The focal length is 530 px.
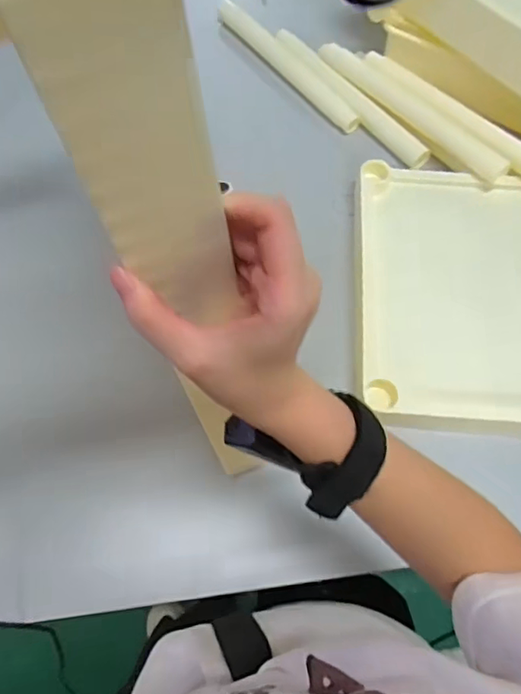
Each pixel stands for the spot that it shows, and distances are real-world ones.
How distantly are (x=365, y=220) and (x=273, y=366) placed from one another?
1.486 ft

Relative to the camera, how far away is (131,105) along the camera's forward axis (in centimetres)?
15.1

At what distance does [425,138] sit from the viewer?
71.0 cm

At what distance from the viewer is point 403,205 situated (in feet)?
2.198

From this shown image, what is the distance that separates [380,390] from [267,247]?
37.5 cm

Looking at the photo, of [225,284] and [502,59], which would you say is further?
[502,59]

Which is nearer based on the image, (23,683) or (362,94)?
(23,683)

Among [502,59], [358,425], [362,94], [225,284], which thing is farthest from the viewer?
[362,94]

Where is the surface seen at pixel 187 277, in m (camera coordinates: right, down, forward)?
(-0.032, -0.030, 0.230)

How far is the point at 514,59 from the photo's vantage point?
2.084 feet

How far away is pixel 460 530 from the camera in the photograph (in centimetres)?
31.6

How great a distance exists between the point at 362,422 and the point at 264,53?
2.307ft

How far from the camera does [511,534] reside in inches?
12.62

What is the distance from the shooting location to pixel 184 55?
0.486 feet

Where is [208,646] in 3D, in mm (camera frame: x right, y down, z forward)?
(-36, 210, 374)

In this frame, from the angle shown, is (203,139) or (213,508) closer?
(203,139)

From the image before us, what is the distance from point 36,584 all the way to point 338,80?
0.739 m

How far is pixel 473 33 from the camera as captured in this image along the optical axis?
0.652 meters

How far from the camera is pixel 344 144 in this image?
73.6cm

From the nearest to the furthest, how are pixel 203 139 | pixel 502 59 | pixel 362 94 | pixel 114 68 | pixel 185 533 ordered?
pixel 114 68
pixel 203 139
pixel 185 533
pixel 502 59
pixel 362 94

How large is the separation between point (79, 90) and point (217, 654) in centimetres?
35.3

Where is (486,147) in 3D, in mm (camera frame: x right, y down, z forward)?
(286, -253, 676)

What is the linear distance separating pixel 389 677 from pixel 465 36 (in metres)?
0.707
